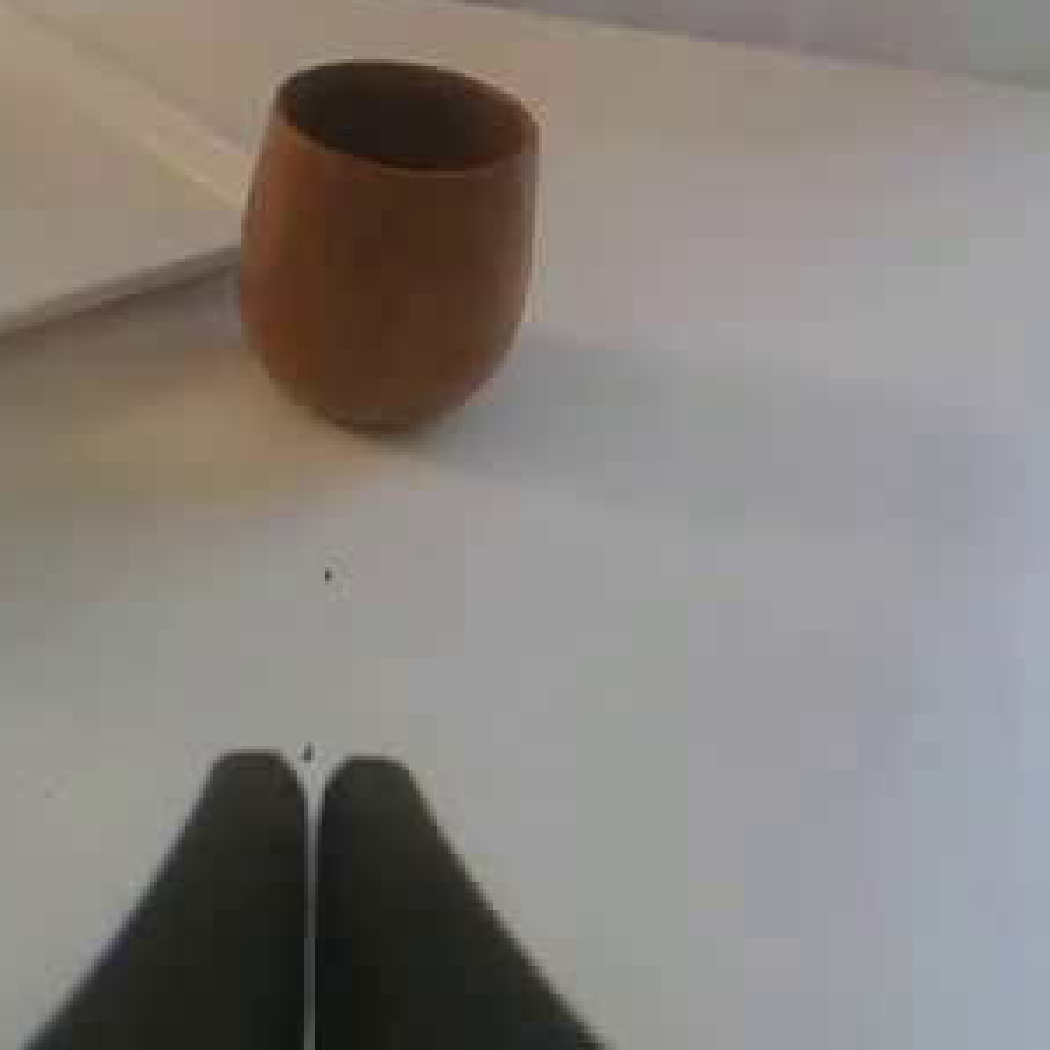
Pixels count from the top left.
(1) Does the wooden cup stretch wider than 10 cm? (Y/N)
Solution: N
